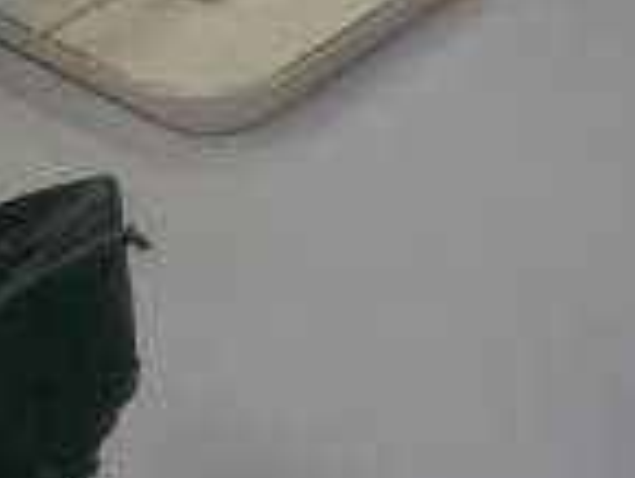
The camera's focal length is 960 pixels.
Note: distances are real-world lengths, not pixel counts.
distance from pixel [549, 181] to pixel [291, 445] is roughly 10 centimeters
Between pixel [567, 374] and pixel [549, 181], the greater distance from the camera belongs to pixel [549, 181].
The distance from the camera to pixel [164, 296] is 24 centimeters.
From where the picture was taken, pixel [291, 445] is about 20 centimeters away.
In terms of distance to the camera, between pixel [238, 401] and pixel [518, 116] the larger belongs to pixel [518, 116].
